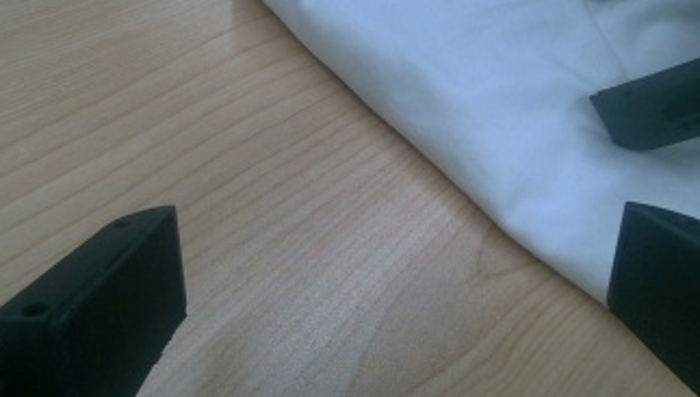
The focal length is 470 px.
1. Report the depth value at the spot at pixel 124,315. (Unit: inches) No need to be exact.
3
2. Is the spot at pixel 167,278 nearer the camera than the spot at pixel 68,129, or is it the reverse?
spot at pixel 167,278
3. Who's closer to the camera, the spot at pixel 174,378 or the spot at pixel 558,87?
spot at pixel 174,378
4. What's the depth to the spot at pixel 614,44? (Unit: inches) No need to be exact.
7
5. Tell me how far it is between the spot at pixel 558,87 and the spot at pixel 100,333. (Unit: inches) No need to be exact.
6
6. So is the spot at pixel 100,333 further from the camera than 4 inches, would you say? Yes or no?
No
